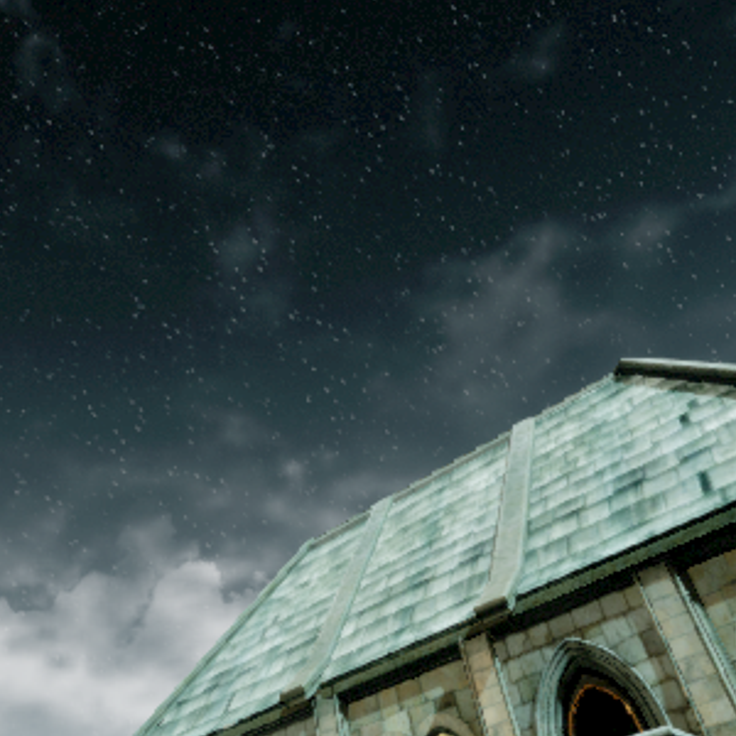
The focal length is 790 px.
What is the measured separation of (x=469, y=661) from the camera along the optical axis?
44.4 feet

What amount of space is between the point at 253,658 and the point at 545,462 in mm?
8263

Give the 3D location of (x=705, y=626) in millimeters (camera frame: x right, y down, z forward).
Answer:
(4592, 3641, 11715)

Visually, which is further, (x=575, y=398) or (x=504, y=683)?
(x=575, y=398)

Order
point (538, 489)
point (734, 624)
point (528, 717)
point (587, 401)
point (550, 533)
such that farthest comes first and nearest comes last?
1. point (587, 401)
2. point (538, 489)
3. point (550, 533)
4. point (528, 717)
5. point (734, 624)

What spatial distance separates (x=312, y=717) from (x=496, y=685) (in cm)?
400

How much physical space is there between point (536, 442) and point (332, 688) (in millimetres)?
7300

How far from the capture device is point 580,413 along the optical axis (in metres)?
18.6

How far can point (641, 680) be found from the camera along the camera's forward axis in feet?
38.8

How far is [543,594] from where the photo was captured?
13.1m

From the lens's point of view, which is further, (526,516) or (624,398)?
(624,398)

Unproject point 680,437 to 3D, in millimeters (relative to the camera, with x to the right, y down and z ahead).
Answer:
(5434, 1282, 14873)

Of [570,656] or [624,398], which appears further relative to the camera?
[624,398]

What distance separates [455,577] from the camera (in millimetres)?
15537

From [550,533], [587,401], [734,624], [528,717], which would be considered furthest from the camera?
[587,401]

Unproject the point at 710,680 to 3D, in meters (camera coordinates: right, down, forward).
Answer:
(4.50, 4.24, 11.32)

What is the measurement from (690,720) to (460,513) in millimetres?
7264

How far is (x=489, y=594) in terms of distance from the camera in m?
13.4

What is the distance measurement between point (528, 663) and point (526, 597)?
3.31ft

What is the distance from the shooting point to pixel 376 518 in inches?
818

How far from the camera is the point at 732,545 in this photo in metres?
12.0

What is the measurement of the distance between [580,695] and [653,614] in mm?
1710

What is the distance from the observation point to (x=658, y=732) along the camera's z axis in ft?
30.3
